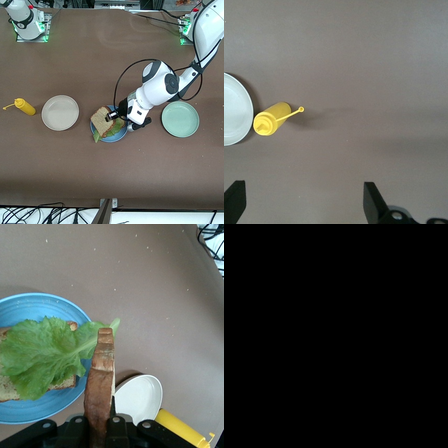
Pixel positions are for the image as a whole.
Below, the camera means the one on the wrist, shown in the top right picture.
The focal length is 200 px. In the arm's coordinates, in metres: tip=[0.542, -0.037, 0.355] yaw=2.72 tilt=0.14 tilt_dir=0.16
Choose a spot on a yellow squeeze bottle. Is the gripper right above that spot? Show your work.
Yellow squeeze bottle: pixel (271, 119)
Spot straight below the gripper: (329, 109)
Error right in the image ≈ -0.105 m
Error up in the image ≈ 0.004 m
Image right, in the arm's axes = (cos(yaw), sin(yaw)) = (cos(2.72), sin(2.72)) = (-0.912, 0.409)
Image up, in the arm's axes = (-sin(yaw), cos(yaw)) = (-0.409, -0.912)
Move = error right · image right + error up · image up = -0.105 · (-0.912, 0.409) + 0.004 · (-0.409, -0.912) = (0.094, -0.047) m
New position = tip + move = (0.542, -0.037) + (0.094, -0.047) = (0.636, -0.084) m
Distance to move = √(0.094² + (-0.047)²) = 0.105 m
Lined up (within 0.02 m)? 0.105 ≥ 0.02, so no
